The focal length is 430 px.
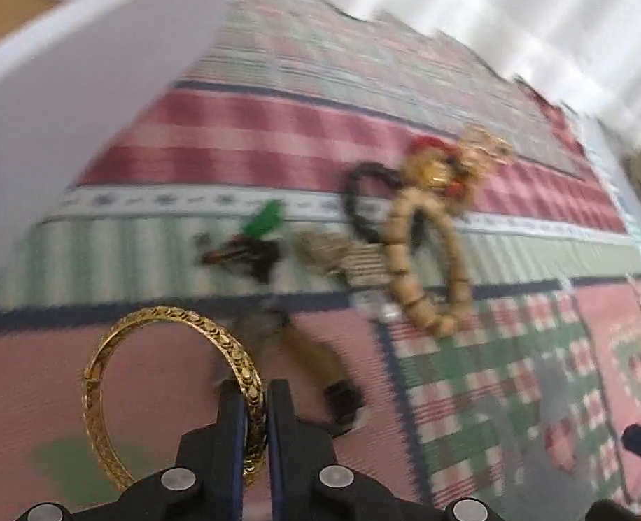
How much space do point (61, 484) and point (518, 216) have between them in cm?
40.5

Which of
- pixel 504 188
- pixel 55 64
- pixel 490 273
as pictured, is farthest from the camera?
pixel 504 188

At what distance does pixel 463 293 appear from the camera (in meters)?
0.266

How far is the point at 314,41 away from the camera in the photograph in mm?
374

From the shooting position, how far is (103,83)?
0.523ft

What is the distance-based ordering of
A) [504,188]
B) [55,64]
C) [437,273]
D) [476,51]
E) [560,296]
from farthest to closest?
1. [476,51]
2. [504,188]
3. [560,296]
4. [437,273]
5. [55,64]

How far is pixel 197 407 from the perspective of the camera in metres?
0.165

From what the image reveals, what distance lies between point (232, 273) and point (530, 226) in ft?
1.004

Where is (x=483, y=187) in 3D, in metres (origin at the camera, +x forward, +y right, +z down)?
(0.373, 0.151, -0.068)

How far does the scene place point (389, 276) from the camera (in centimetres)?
24.0

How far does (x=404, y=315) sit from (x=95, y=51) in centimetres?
20.5

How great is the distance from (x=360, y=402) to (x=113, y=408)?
108 millimetres

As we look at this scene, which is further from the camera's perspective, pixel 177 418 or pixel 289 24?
pixel 289 24

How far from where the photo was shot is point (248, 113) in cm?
27.3

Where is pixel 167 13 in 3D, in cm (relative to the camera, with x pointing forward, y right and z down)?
(17.7, -7.0, -12.4)

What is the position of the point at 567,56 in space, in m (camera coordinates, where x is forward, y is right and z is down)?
(0.601, 0.446, -0.355)

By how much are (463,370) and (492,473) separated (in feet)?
0.218

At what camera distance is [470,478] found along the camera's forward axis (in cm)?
21.0

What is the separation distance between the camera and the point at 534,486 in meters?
0.229

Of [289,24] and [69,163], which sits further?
[289,24]

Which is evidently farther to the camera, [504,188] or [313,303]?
[504,188]

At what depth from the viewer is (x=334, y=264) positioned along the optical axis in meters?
0.237

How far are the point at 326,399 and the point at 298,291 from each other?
2.26 inches
